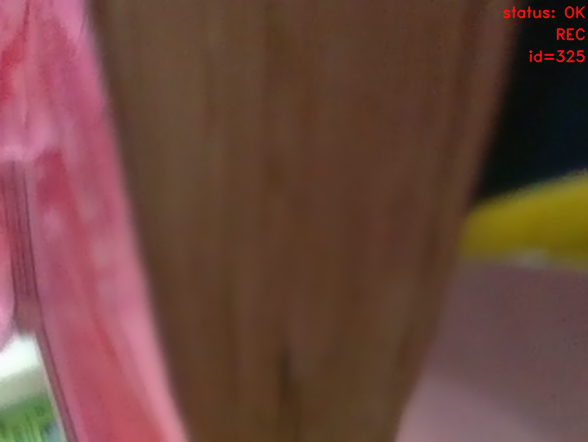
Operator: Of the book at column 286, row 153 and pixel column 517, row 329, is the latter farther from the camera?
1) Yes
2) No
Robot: 1
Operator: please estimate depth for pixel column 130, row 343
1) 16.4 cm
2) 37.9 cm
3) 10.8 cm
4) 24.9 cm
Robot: 4
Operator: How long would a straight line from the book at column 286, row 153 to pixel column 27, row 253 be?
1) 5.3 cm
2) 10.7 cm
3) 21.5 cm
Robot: 3
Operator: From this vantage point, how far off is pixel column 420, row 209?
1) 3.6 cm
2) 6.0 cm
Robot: 2
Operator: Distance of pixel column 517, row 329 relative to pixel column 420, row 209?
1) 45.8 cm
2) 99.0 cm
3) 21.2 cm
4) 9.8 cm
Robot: 4
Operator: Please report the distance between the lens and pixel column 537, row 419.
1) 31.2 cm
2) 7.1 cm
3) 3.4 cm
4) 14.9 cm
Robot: 4
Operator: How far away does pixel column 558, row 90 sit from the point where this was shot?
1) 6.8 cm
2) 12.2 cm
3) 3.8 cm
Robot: 2
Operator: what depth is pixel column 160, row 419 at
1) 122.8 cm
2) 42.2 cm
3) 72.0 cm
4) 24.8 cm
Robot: 4
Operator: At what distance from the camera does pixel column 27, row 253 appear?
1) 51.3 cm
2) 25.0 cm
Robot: 2
